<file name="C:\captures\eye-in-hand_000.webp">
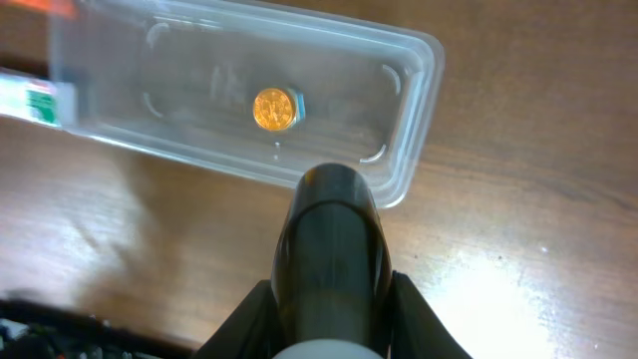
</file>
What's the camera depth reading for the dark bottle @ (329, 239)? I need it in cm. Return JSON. {"answer_cm": 9.5}
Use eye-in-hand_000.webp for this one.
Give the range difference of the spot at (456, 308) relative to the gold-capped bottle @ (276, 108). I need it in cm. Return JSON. {"answer_cm": 7.5}
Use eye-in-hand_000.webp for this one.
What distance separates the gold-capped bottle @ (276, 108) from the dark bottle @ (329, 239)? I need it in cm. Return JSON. {"answer_cm": 22.5}
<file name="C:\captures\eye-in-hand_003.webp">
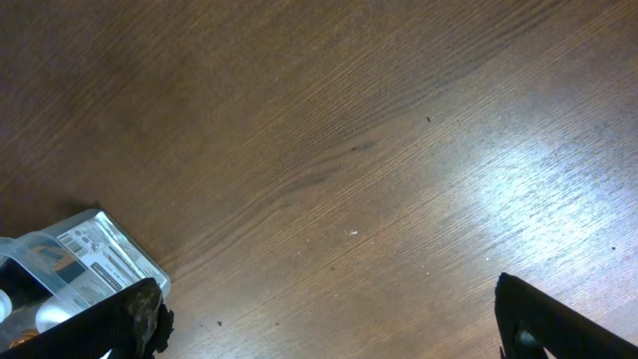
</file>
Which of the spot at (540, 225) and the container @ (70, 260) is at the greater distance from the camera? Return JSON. {"answer": "spot at (540, 225)"}
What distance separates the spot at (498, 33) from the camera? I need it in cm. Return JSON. {"answer_cm": 25.8}
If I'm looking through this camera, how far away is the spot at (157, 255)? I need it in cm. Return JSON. {"answer_cm": 32.5}
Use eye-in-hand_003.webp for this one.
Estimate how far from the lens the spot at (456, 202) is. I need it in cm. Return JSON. {"answer_cm": 29.9}
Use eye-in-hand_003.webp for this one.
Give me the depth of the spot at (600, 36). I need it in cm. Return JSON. {"answer_cm": 25.7}
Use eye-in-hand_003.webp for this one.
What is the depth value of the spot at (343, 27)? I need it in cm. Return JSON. {"answer_cm": 26.2}
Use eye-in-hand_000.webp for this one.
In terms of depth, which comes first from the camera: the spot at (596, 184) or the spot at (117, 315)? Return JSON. {"answer": "spot at (596, 184)"}
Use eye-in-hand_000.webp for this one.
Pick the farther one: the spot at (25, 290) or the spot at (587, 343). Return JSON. {"answer": "spot at (25, 290)"}
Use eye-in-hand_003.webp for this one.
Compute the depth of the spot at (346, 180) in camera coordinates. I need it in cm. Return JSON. {"answer_cm": 29.7}
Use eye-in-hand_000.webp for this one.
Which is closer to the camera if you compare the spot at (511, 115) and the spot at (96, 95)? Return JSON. {"answer": "spot at (511, 115)"}
